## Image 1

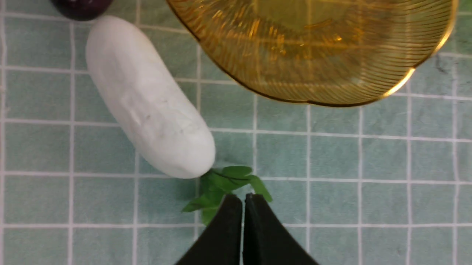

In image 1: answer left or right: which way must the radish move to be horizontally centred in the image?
right

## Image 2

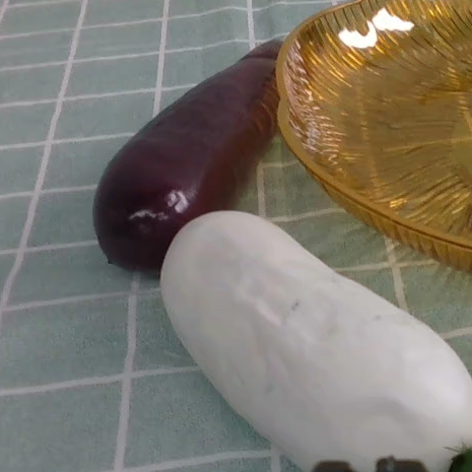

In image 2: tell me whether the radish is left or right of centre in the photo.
right

